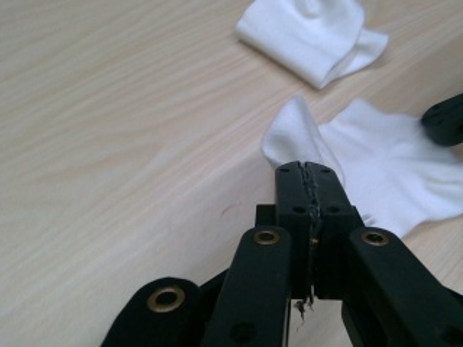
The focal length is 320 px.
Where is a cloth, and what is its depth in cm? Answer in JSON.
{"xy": [308, 32], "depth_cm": 23.6}
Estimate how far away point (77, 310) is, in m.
0.14
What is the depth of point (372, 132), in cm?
20.2
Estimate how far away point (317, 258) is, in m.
0.08
